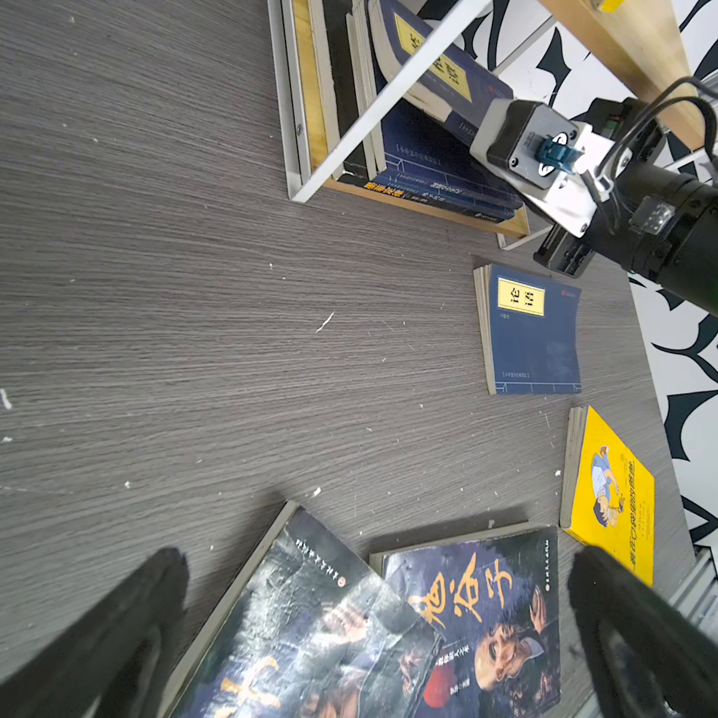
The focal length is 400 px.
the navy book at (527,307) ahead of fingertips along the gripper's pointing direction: 37.6cm
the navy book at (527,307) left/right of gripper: right
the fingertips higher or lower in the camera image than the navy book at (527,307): lower
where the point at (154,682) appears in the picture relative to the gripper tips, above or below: below
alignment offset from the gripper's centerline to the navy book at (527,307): 18.2cm to the right, 8.8cm down
